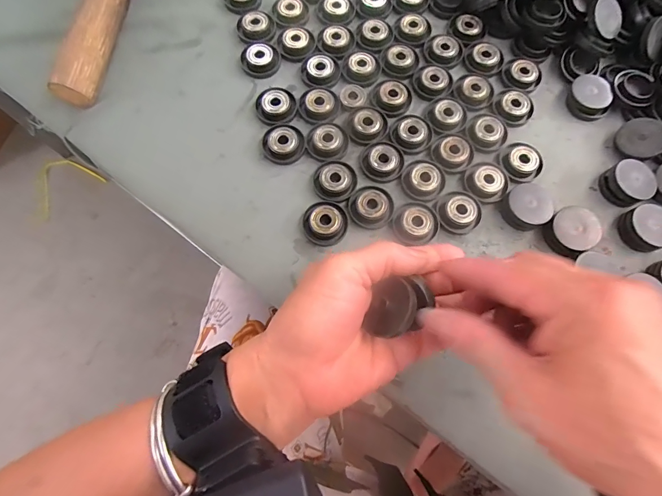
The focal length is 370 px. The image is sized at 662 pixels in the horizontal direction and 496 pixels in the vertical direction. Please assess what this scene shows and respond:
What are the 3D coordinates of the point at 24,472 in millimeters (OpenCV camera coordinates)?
(-149, 109, 180)

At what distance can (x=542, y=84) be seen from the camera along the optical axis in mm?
315

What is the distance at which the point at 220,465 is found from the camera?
17.2cm

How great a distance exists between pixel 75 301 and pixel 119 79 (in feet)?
2.821

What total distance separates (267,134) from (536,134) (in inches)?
8.39

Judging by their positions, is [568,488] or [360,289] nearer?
[360,289]

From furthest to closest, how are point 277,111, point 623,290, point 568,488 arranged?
1. point 277,111
2. point 568,488
3. point 623,290

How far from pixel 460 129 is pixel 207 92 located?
0.206 meters

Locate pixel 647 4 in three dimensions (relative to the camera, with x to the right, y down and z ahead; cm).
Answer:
(26.1, -20.1, 30.6)

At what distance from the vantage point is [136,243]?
38.49 inches

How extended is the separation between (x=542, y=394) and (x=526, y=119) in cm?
24.1

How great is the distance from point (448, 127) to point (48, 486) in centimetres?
33.0

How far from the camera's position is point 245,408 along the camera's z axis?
0.573ft

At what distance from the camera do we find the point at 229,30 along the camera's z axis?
322mm

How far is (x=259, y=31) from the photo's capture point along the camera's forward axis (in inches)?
12.46

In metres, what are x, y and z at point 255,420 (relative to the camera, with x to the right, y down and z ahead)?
(-0.036, 0.083, 0.177)

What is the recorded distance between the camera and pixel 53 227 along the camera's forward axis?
3.172ft

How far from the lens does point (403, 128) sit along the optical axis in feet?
0.942

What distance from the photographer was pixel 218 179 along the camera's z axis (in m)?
0.273

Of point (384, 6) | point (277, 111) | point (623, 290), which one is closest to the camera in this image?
point (623, 290)

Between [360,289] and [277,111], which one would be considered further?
[277,111]

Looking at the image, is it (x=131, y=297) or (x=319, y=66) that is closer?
(x=319, y=66)

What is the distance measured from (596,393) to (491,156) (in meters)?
0.206
